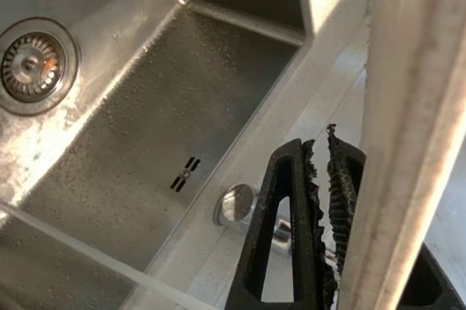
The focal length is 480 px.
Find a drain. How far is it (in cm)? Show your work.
Location: (33, 57)
Edges: (32, 19), (32, 114)
Apparent size = 114 - 19 = 95 px
Real size ≈ 11.1 cm
Distance from the camera = focal length · real size / apparent size = 480 · 11.1 / 95 = 56.1 cm
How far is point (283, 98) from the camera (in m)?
0.650
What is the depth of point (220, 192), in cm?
59.7
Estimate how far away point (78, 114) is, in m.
0.630
